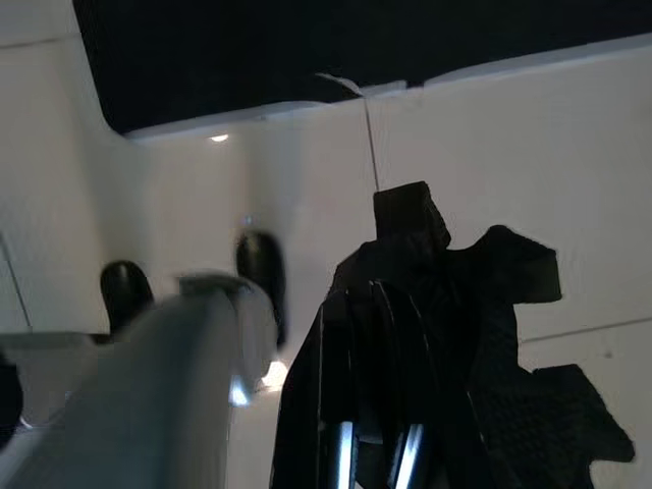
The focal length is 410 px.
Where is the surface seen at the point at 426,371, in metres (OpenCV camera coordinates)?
(0.018, 0.024, 0.074)

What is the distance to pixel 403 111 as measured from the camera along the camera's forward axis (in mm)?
606

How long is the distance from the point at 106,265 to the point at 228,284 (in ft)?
1.331

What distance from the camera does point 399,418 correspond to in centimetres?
7.0

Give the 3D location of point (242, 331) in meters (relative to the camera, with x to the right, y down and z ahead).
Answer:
(-0.060, 0.068, 0.301)

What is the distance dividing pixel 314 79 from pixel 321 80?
12mm

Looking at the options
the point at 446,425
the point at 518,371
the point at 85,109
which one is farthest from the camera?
the point at 85,109

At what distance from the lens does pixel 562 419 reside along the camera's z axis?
0.106m

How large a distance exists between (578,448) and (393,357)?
64 millimetres

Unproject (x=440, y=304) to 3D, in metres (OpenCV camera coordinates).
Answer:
(0.035, 0.020, 0.125)

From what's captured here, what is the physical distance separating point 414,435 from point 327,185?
56.2cm

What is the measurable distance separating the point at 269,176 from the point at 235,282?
12.69 inches

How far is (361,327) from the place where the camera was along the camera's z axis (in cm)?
9.3

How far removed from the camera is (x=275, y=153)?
1.992ft

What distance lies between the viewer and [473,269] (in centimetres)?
13.3

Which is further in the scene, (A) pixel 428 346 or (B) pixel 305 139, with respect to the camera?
(B) pixel 305 139

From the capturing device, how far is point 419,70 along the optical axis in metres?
0.592

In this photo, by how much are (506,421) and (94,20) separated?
68.8 cm

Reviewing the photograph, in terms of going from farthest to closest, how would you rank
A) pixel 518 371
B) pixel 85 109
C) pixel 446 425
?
pixel 85 109, pixel 518 371, pixel 446 425

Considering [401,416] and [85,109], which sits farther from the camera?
[85,109]

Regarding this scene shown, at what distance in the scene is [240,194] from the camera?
2.004 feet

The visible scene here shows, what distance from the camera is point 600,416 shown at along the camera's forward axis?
4.46 inches

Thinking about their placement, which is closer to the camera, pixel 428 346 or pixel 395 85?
pixel 428 346
